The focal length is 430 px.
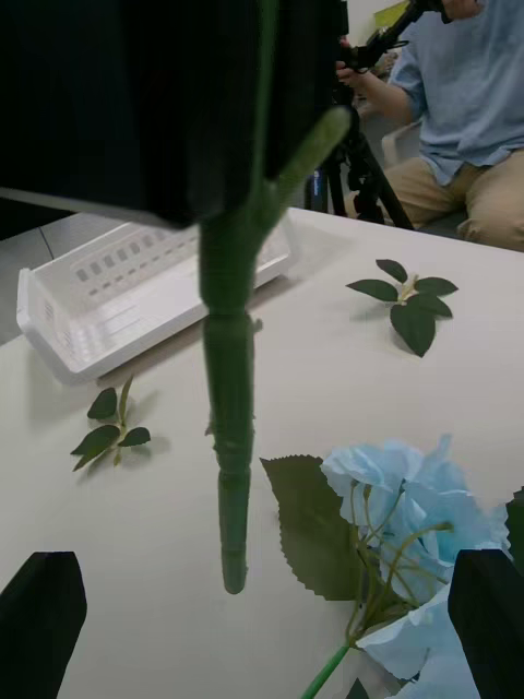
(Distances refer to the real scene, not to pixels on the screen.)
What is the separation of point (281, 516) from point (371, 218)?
2.931 ft

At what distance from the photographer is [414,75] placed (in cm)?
129.7

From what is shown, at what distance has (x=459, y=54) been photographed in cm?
115.9

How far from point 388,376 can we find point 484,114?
1122mm

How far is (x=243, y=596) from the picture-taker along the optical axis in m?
0.284

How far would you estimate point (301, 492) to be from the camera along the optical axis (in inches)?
11.92

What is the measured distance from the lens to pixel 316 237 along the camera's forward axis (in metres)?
0.707

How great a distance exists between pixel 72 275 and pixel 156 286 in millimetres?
140

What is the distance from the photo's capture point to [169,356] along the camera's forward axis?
1.851 feet

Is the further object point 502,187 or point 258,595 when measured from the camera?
point 502,187

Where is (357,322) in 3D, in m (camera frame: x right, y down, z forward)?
(0.114, -0.032, 0.484)

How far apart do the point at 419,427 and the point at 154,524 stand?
9.15 inches

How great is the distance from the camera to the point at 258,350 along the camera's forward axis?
1.665 ft

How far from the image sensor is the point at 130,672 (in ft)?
0.889

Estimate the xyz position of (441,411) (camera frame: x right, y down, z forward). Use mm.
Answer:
(151, 49, 349)

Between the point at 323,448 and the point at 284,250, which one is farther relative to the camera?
the point at 284,250

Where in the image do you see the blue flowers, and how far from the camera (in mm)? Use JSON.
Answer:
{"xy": [420, 534], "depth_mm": 211}

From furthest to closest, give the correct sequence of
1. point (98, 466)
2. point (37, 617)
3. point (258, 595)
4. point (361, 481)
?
point (98, 466)
point (258, 595)
point (361, 481)
point (37, 617)
